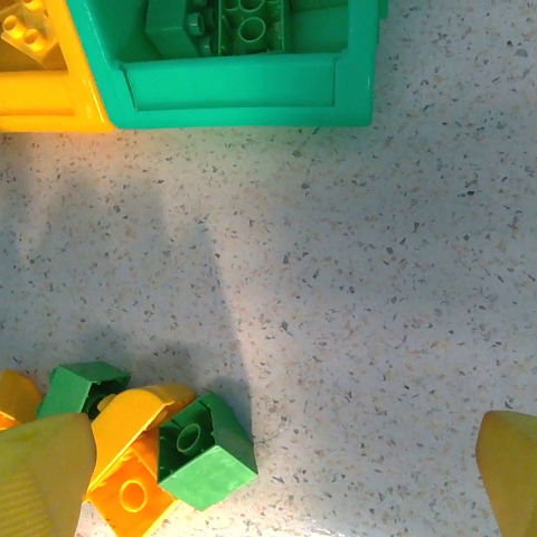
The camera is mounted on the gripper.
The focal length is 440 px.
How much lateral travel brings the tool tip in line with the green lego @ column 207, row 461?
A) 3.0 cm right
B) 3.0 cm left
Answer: B
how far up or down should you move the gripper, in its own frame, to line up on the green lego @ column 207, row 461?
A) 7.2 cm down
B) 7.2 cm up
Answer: A
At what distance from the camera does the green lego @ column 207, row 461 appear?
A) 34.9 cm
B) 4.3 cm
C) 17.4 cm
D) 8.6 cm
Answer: C
